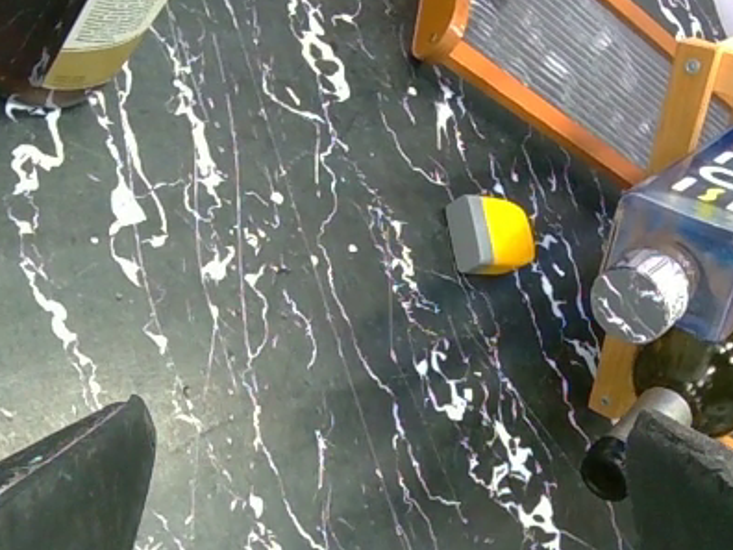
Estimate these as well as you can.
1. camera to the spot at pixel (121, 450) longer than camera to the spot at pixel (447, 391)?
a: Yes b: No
b: No
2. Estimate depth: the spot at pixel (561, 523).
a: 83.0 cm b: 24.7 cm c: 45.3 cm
c: 45.3 cm
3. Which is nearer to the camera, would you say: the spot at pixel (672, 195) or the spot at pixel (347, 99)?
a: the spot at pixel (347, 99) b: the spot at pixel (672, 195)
b: the spot at pixel (672, 195)
